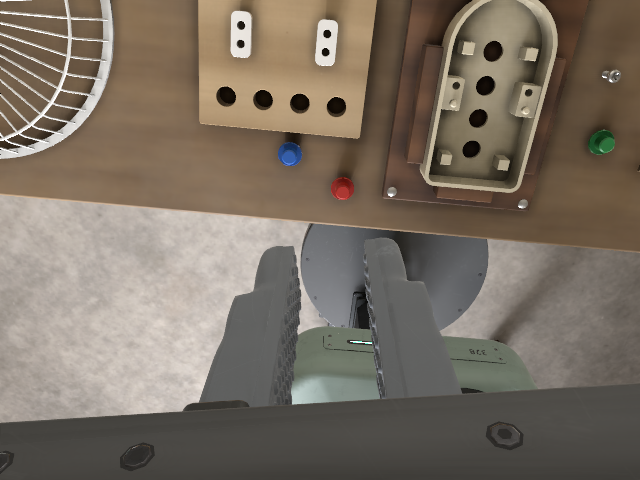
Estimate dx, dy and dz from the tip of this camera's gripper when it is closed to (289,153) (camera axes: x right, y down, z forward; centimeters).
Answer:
(-2.8, -7.8, 23.0)

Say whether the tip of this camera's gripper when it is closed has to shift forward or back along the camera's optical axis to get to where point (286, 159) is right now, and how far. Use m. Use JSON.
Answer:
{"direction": "forward", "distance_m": 0.233}

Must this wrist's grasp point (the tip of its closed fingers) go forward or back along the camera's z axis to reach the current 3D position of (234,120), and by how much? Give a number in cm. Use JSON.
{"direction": "forward", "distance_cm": 22.1}

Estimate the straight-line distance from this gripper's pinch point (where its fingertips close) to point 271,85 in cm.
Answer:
24.8

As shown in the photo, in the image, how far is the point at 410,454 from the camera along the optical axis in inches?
2.57

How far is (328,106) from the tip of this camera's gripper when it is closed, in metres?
0.256

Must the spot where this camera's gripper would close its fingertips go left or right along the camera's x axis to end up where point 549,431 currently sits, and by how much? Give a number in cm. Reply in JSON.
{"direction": "right", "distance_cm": 2.7}

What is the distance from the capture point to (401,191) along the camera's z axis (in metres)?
0.413

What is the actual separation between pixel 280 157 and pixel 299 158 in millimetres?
15

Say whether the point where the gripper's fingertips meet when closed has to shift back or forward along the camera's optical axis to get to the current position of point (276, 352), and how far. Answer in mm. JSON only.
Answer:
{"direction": "back", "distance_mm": 54}

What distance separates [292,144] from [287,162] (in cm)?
1.6

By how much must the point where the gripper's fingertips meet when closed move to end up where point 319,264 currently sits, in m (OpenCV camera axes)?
(-0.005, 0.045, 0.944)

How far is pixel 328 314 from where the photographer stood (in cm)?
116.2

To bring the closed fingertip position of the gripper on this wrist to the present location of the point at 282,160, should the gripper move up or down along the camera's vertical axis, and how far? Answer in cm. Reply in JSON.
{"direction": "up", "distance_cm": 7.4}

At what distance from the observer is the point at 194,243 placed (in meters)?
1.356

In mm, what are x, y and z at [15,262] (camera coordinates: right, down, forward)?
(-848, 63, 1390)

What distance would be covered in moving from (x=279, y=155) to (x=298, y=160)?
0.016 meters

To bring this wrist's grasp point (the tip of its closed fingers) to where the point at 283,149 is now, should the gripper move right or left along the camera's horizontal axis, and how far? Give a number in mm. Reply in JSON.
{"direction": "left", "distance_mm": 33}

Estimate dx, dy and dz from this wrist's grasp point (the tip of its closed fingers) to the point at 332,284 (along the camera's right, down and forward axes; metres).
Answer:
(0.024, 0.091, 0.964)

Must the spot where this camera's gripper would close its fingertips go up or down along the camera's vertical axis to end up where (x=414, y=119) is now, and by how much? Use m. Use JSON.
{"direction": "up", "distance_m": 0.099}
